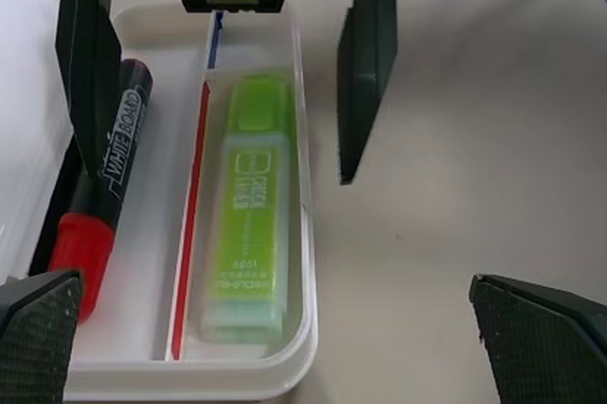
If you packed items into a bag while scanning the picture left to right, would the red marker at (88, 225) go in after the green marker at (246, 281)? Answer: no
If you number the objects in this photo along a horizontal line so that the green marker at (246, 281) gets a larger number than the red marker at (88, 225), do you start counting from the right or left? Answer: left
